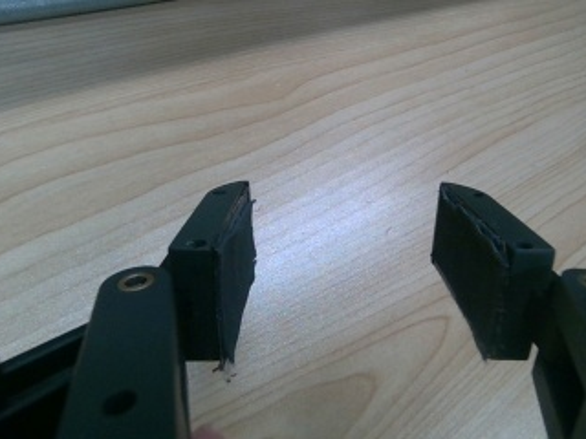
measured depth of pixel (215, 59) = 0.191 m
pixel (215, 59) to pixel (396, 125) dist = 0.093 m
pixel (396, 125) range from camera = 0.196 m
